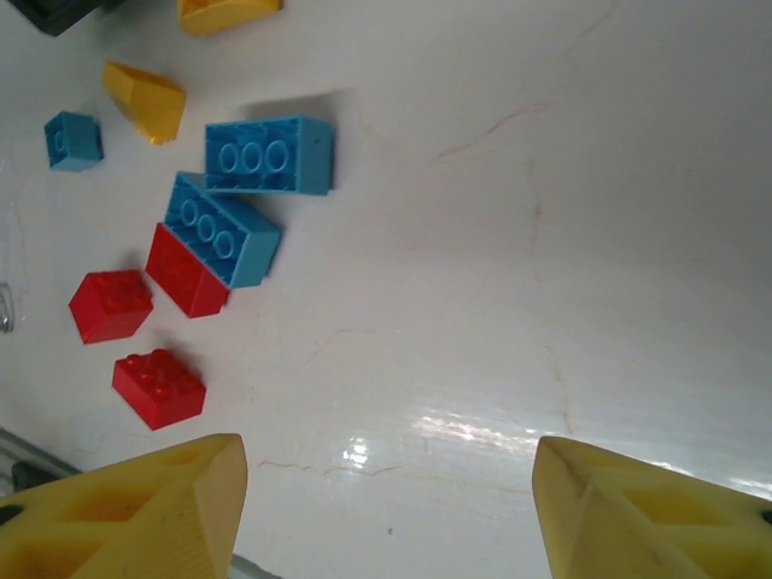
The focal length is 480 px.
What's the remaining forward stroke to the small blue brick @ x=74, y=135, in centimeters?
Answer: The small blue brick @ x=74, y=135 is 25.4 cm ahead.
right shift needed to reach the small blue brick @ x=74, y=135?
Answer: No
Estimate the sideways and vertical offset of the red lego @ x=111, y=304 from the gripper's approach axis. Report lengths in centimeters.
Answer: The gripper should go 17.0 cm left and 6.5 cm down.
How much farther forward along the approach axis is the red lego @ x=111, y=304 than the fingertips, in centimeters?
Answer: Approximately 18.2 cm.
